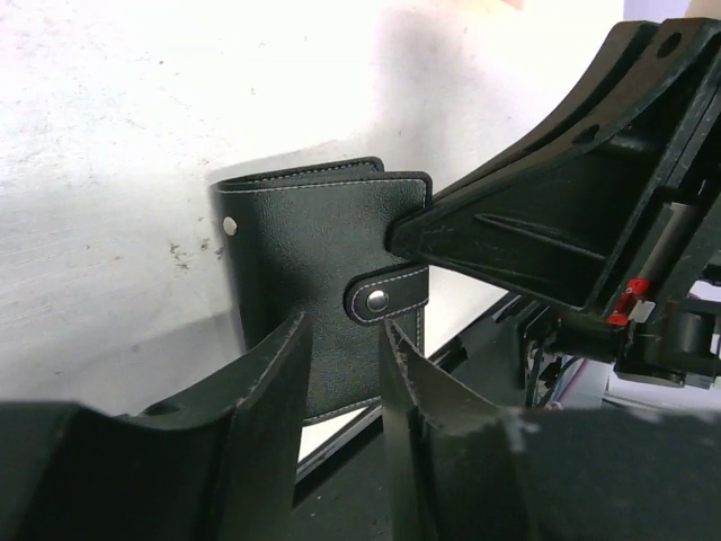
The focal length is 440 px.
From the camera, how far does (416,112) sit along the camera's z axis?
26.0cm

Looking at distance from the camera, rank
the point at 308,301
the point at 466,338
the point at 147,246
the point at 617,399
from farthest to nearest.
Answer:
the point at 617,399 → the point at 466,338 → the point at 308,301 → the point at 147,246

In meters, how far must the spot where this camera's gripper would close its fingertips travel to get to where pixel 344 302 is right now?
0.031

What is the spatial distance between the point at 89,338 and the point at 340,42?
16.7cm

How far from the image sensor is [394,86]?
243 mm

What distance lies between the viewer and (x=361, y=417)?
0.841 feet

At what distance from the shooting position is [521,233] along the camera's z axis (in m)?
0.169

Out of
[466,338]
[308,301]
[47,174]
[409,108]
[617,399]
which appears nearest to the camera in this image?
[47,174]

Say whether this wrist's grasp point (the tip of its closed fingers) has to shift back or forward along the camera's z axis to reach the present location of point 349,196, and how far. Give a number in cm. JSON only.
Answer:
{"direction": "forward", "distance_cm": 2.0}

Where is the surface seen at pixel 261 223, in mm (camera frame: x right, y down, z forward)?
(-35, -19, 160)

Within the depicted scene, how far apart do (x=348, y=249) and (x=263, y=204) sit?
0.123 ft

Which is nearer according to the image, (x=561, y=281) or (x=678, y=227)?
(x=678, y=227)

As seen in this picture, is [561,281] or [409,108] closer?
[561,281]

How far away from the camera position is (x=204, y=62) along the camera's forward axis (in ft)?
0.525

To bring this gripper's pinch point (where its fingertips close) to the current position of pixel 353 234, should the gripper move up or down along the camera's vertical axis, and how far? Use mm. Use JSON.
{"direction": "up", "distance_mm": 33}

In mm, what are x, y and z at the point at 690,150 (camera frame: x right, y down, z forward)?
(104, -39, 137)

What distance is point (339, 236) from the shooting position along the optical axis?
0.562 feet

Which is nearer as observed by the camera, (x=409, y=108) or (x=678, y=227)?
(x=678, y=227)

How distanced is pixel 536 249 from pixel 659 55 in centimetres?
7.3

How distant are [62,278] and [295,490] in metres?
0.153

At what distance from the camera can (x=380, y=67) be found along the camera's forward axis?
0.760ft

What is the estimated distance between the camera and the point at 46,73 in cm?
12.5

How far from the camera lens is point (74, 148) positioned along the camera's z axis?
13.3 centimetres

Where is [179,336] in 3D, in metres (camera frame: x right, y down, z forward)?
(-0.067, 0.023, 0.165)

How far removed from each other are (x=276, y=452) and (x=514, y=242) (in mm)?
122

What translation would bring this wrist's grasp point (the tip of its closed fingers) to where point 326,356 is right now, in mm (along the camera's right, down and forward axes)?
(-8, 16, 33)

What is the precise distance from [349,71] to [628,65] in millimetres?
119
